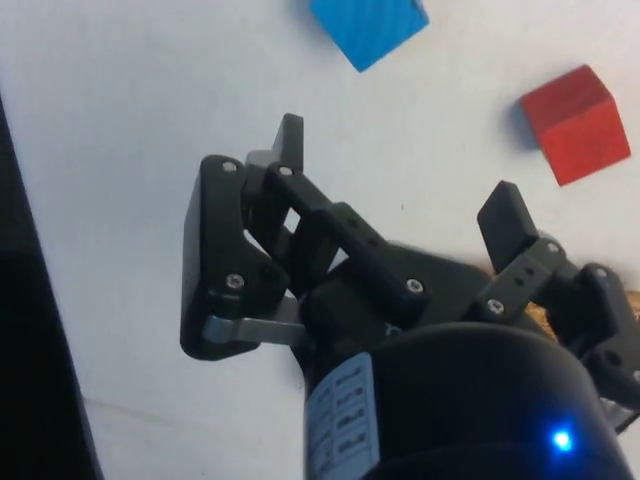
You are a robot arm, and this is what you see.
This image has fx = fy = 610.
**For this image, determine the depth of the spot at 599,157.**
Its depth is about 15.7 inches.

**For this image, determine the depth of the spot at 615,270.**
Its depth is about 20.9 inches.

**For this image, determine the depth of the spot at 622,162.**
Its depth is about 18.1 inches.

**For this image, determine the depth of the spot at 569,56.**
Its depth is about 15.9 inches.

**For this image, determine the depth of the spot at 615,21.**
Its depth is about 15.3 inches.

